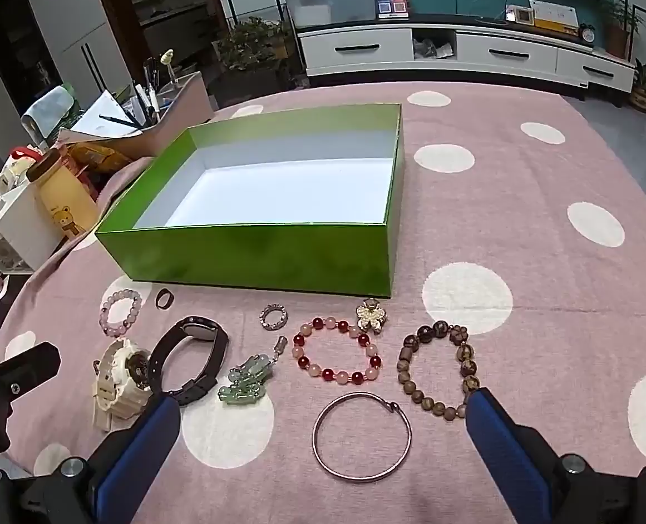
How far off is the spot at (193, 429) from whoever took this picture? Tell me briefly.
Looks like 20.9 centimetres.
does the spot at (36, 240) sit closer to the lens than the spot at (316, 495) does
no
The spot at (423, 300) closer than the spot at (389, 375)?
no
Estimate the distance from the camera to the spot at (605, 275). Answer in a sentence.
It's roughly 22.7 centimetres from the lens.
